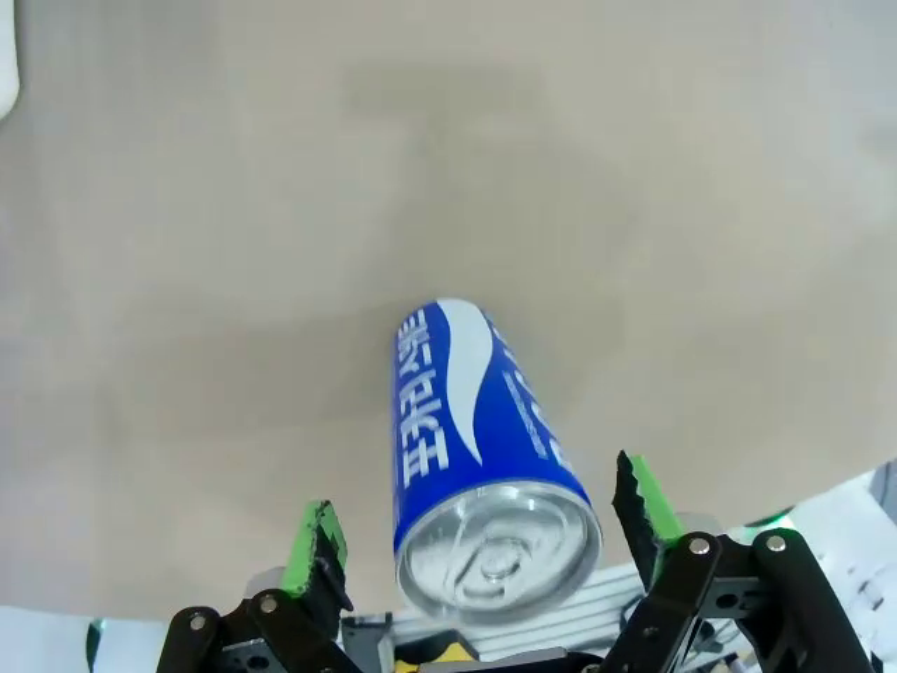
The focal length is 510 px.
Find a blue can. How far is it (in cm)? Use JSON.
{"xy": [496, 540], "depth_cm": 11.0}
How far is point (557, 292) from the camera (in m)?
0.23
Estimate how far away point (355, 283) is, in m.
0.21
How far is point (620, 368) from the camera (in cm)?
24.6
